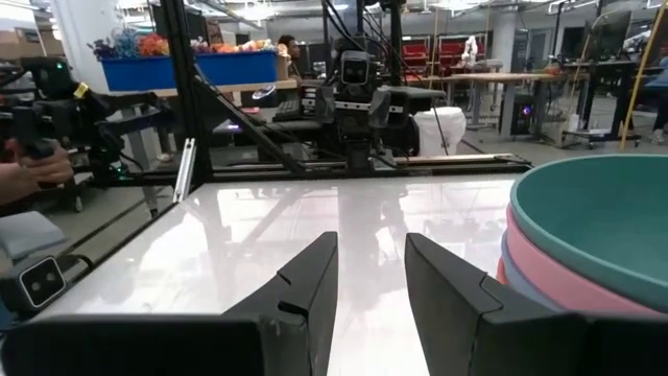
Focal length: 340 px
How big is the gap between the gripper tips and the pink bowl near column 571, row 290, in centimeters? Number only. 10.9
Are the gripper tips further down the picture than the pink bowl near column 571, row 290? no
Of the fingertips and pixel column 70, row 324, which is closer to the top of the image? the fingertips
